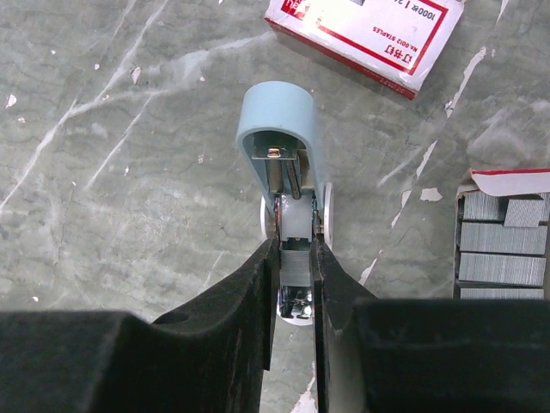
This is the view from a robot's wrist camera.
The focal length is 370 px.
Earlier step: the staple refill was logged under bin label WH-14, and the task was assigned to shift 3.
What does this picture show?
It shows a dark gripper at a light blue stapler on a grey marbled surface, with two boxes nearby.
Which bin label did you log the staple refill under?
Bin label WH-14.
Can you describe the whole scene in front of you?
A light blue and silver stapler sits on a grey marbled surface, with the dark gripper fingers reaching over it from below. A white and red box lies near the top, and an open box packed with rows of silver staples is at the right. Small white flecks are scattered over the surface.
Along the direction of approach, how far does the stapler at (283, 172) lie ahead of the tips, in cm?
0.6
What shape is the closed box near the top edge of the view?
It is a flat rectangular box.
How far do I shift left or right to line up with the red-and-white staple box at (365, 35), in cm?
2.7 right
